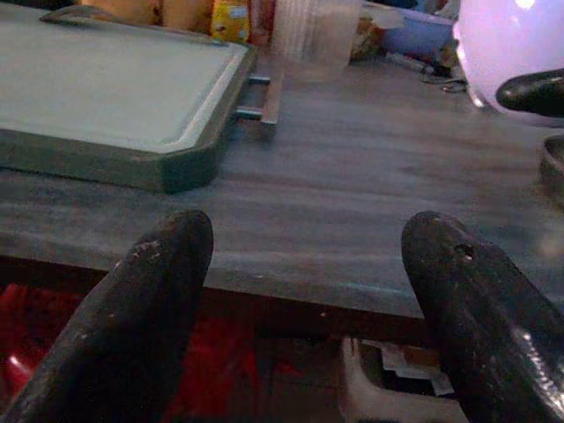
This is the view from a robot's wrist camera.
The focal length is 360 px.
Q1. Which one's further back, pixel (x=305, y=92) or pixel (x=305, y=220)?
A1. Pixel (x=305, y=92).

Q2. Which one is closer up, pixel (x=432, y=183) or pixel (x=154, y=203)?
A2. Pixel (x=154, y=203).

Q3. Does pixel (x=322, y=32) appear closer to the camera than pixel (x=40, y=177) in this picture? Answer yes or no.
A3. No.

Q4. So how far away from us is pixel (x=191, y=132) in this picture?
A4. 0.213 meters.

